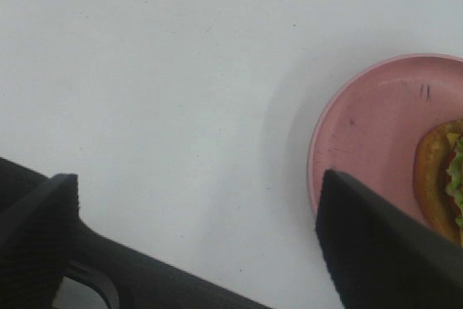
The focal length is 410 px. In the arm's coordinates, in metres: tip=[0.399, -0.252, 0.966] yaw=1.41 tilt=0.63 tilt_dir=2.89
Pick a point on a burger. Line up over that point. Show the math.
Burger: at (439, 178)
Where the gripper would land: (175, 203)
Gap right in the picture ~ 0.199 m
Gap up in the picture ~ 0.020 m
Picture right, in the arm's axes = (cos(yaw), sin(yaw)) = (cos(1.41), sin(1.41)) = (0.160, 0.987)
Picture up, in the arm's axes = (-sin(yaw), cos(yaw)) = (-0.987, 0.160)
Move = gap right * picture right + gap up * picture up = 0.199 * (0.160, 0.987) + 0.020 * (-0.987, 0.160) = (0.012, 0.200) m
Goal = tip + move = (0.399, -0.252) + (0.012, 0.200) = (0.411, -0.052) m
Distance to move = sqrt(0.012**2 + 0.200**2) = 0.200 m
Lined up before moving (within 0.02 m)? 0.200 >= 0.02, so no
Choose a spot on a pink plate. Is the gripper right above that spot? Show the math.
Pink plate: at (364, 128)
Where the gripper would land: (175, 203)
Gap right in the picture ~ 0.158 m
Gap up in the picture ~ 0.062 m
Picture right, in the arm's axes = (cos(yaw), sin(yaw)) = (cos(1.41), sin(1.41)) = (0.160, 0.987)
Picture up, in the arm's axes = (-sin(yaw), cos(yaw)) = (-0.987, 0.160)
Move = gap right * picture right + gap up * picture up = 0.158 * (0.160, 0.987) + 0.062 * (-0.987, 0.160) = (-0.036, 0.166) m
Goal = tip + move = (0.399, -0.252) + (-0.036, 0.166) = (0.363, -0.086) m
Distance to move = sqrt((-0.036)**2 + 0.166**2) = 0.170 m
Lined up (within 0.02 m)? 0.170 >= 0.02, so no
